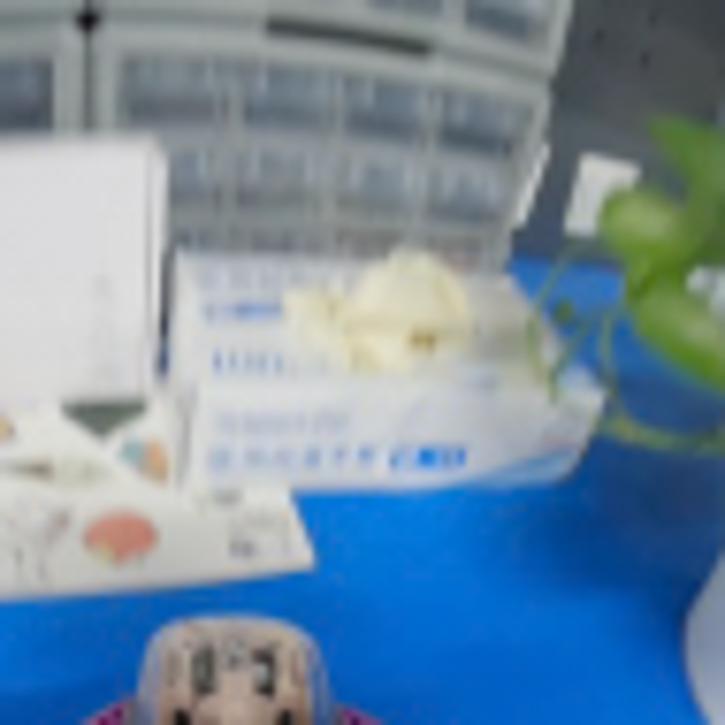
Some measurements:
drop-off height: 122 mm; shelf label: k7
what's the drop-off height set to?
122 mm

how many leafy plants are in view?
there's just one.

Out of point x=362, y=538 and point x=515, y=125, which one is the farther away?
Point x=515, y=125.

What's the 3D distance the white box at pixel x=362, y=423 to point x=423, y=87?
Roughly 213 millimeters.

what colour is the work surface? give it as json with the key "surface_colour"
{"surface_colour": "blue"}

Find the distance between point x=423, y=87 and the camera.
Roughly 384 millimeters.

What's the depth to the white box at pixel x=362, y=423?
Roughly 312 millimeters.

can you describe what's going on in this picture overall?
it's a blurry view of a blue work surface with some white boxes on it and a crumpled cream-coloured thing lying on one of them. behind them is a grey unit of small clear drawers, and green leaves come in from the right. a rounded, beige see-through-looking thing pokes in at the bottom edge.

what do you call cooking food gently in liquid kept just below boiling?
simmering

